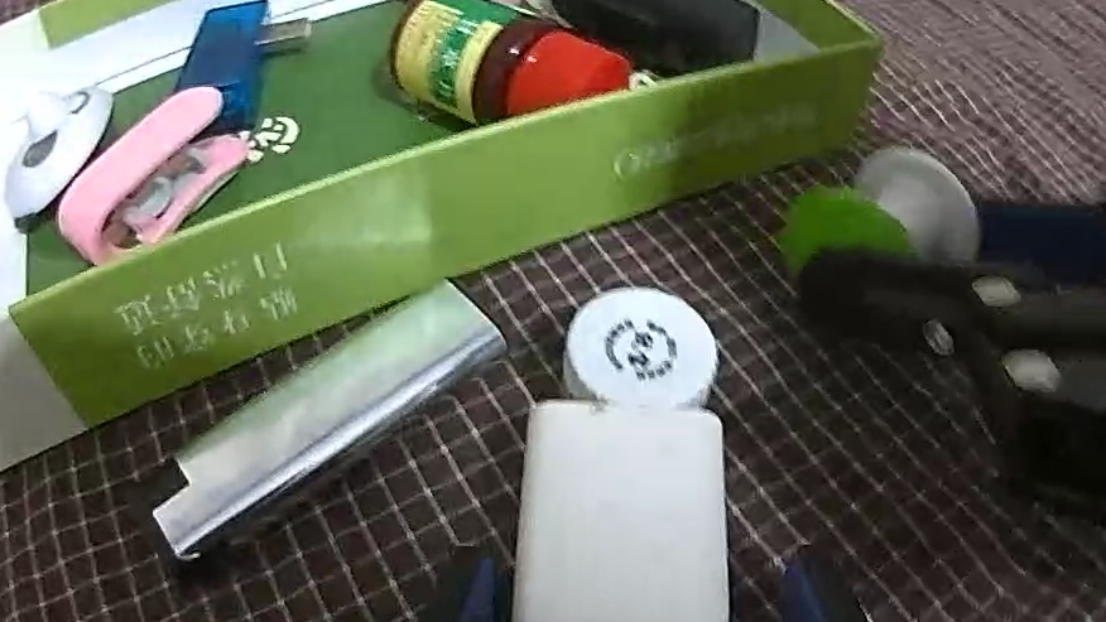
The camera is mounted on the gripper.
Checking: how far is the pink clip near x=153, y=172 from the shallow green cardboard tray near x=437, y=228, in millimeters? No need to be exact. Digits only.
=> 69
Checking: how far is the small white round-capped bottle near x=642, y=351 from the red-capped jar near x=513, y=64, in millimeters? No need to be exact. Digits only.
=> 76
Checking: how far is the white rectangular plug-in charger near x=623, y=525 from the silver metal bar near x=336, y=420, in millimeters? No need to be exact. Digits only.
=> 54
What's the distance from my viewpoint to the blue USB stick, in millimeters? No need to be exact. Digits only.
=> 179
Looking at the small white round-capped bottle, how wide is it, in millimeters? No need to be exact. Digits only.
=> 27
